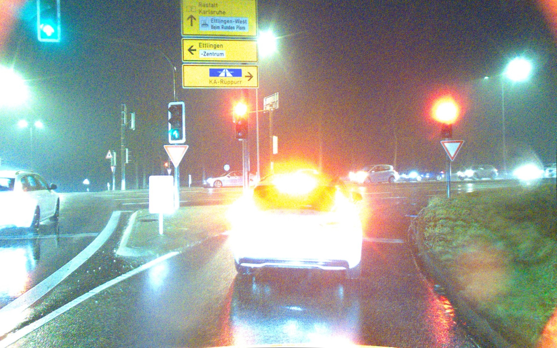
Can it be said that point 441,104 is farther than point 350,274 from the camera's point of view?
Yes

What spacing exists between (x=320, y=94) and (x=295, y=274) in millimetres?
46235

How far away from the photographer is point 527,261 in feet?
23.2

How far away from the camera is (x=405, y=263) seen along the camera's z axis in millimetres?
7862

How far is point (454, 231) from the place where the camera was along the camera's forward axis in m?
9.95

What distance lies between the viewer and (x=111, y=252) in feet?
28.2

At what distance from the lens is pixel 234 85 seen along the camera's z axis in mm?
15403

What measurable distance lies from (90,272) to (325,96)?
47.0m

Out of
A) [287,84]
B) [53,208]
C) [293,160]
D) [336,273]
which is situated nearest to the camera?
[336,273]

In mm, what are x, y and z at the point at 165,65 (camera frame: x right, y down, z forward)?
(-3788, -3235, 15110)

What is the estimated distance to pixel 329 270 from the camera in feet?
19.0

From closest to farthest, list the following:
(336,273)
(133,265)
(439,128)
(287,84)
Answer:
(336,273) → (133,265) → (287,84) → (439,128)

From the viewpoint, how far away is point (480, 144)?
17304 millimetres

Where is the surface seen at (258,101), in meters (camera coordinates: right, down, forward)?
(-1.66, -4.46, 31.54)

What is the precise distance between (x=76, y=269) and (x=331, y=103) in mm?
47111

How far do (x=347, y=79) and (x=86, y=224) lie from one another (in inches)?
2254

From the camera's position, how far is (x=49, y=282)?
20.8 feet

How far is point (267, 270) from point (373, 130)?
199 feet

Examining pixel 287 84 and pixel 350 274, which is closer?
pixel 350 274

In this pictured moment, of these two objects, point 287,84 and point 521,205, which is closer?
point 287,84

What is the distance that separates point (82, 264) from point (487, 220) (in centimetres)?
979

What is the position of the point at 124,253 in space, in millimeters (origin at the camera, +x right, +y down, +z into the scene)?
(-2812, 1387, 8289)

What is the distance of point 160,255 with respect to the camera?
827 cm
